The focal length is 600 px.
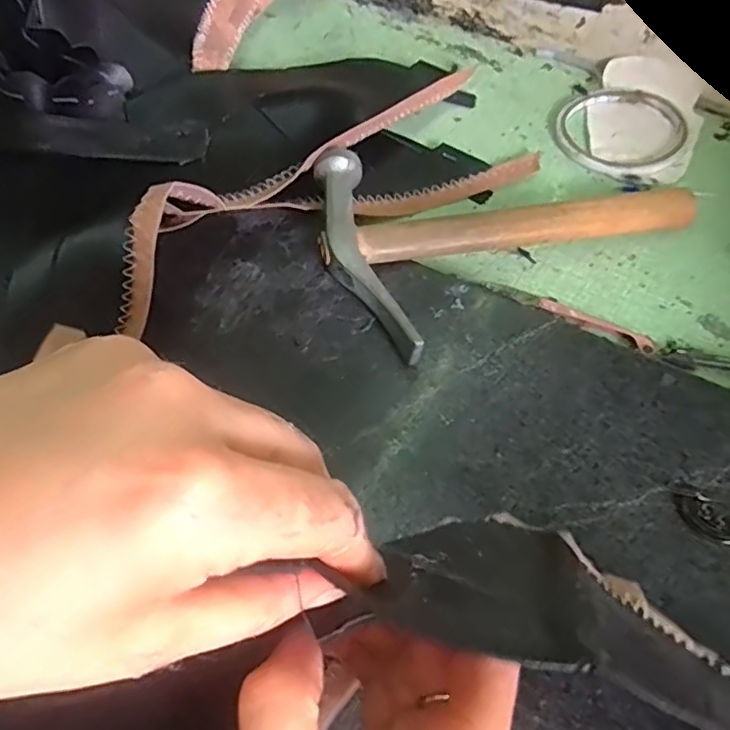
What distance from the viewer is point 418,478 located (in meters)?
0.295

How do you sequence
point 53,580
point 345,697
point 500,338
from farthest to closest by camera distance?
point 500,338, point 345,697, point 53,580

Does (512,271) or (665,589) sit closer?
(665,589)

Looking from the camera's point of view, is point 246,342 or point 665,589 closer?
point 665,589

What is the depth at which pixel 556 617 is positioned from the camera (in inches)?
6.75

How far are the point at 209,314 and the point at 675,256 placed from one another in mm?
291

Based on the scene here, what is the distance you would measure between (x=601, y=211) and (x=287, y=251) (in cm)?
19.2

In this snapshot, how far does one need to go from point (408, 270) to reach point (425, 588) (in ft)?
0.693

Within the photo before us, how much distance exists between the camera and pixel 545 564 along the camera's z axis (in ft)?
0.646

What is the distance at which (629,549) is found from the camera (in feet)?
0.901

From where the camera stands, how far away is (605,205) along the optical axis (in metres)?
0.367

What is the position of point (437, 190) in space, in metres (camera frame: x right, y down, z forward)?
(0.049, -0.119, 0.408)

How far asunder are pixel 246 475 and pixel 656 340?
0.304m

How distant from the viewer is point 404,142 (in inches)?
16.92

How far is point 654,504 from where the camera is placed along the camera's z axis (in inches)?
11.17

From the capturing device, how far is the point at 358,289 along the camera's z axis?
0.329 m

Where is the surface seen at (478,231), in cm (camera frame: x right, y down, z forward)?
(6.7, -7.9, 35.4)

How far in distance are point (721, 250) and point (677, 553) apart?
209 millimetres

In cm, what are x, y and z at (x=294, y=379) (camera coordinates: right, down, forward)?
(-3.8, 0.8, 32.0)

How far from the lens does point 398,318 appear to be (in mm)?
315

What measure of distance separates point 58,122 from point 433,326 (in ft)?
0.783

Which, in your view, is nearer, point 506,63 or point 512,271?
point 512,271

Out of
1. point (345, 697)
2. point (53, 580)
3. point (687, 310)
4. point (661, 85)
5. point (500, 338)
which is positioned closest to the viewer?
point (53, 580)
